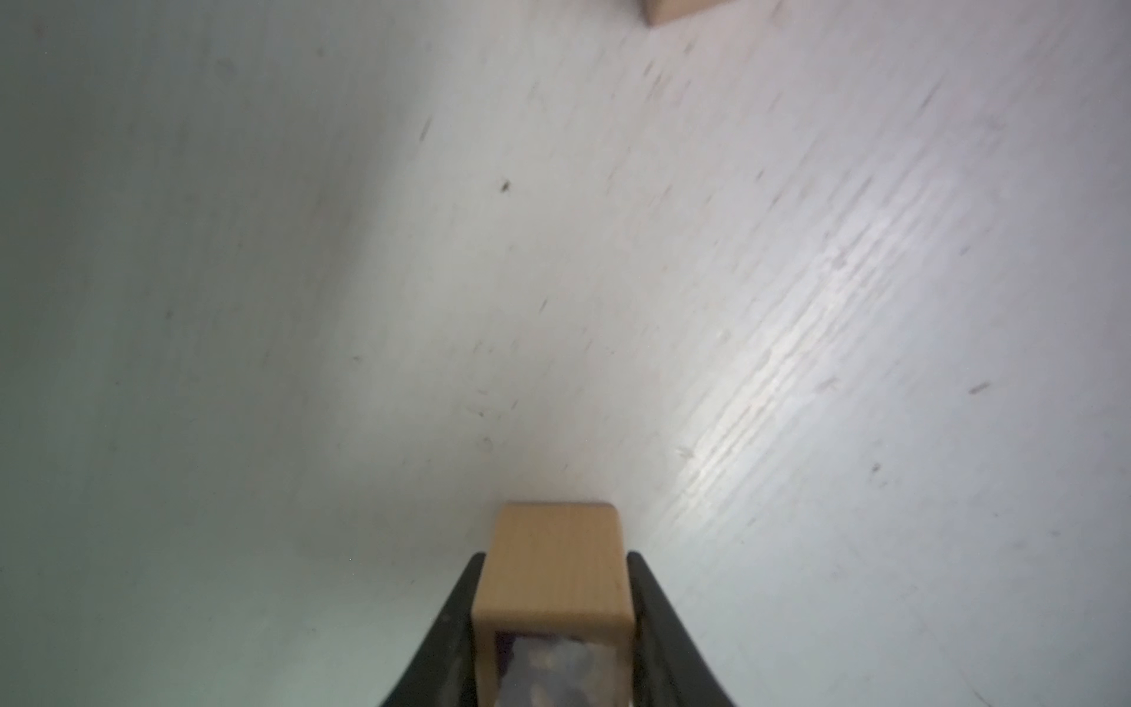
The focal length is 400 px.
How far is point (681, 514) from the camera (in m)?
0.10
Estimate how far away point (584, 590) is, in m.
0.08
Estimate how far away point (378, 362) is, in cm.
9.1
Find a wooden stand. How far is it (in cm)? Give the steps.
Pixel: (555, 570)
Endpoints: (472, 605), (632, 605)
Apparent span = 632 - 472 = 160 px
Real span ≈ 3.0 cm
Depth = focal length · real span / apparent span = 400 · 3.0 / 160 = 7.5 cm
